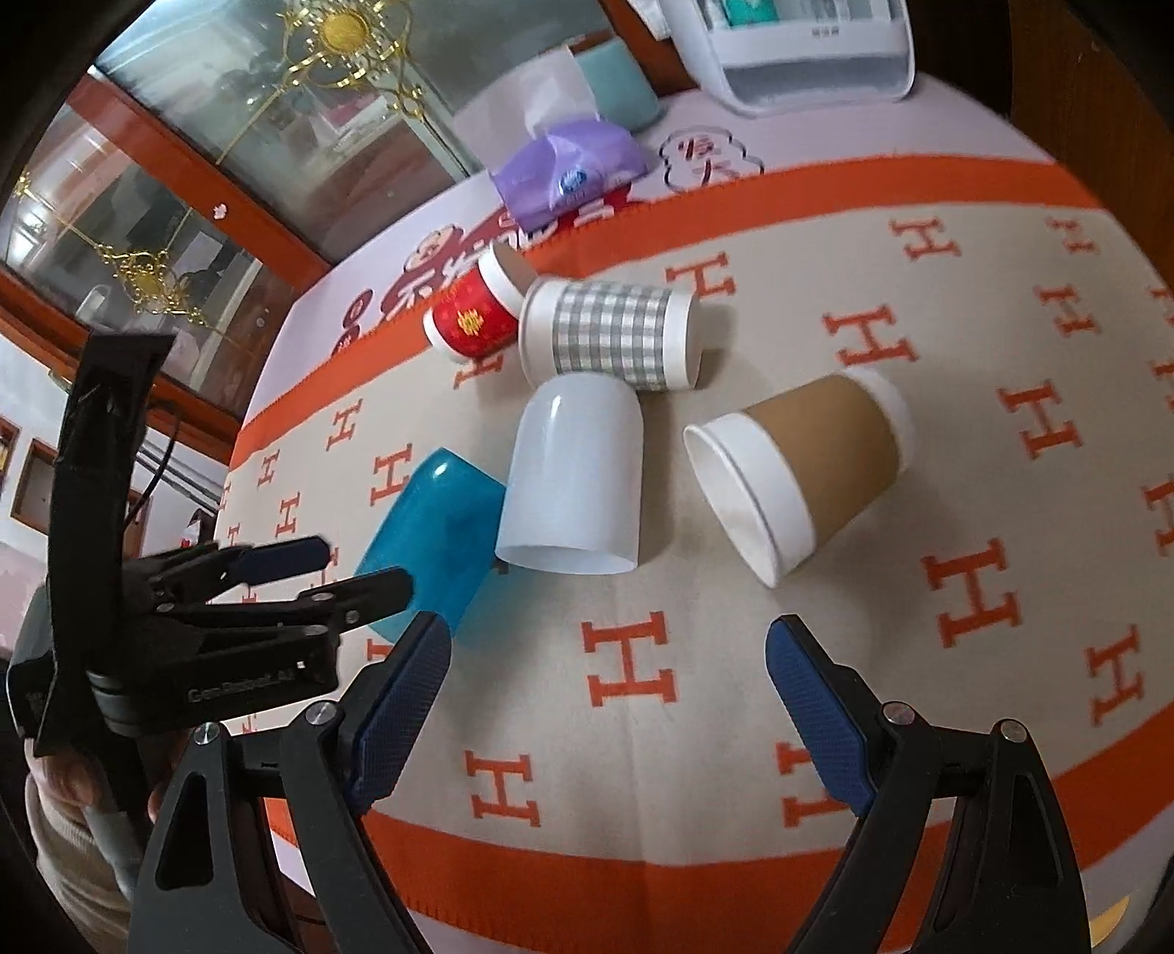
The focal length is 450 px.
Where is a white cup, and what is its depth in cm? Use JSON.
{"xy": [572, 488], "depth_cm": 19.5}
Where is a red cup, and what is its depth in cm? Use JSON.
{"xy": [470, 323], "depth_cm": 28.3}
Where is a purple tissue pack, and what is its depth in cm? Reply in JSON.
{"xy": [577, 160], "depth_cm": 32.1}
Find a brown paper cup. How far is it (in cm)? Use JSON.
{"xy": [789, 468], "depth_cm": 14.9}
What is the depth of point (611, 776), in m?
0.20
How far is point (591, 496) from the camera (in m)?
0.19
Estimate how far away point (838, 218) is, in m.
0.25
